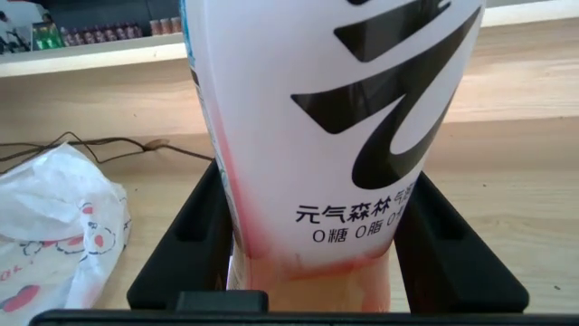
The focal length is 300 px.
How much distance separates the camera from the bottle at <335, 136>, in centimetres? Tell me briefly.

From where the picture was taken, the bottle at <335, 136> is about 5.9 centimetres away.

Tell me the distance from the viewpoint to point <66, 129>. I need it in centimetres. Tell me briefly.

From the lens, point <66, 129> is about 61.6 centimetres away.

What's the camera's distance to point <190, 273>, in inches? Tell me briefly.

Looking through the camera, point <190, 273> is about 2.8 inches away.

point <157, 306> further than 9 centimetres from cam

No

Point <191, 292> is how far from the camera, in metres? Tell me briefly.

The z-distance from the camera to point <191, 292> is 0.063 metres.

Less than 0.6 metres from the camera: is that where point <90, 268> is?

Yes

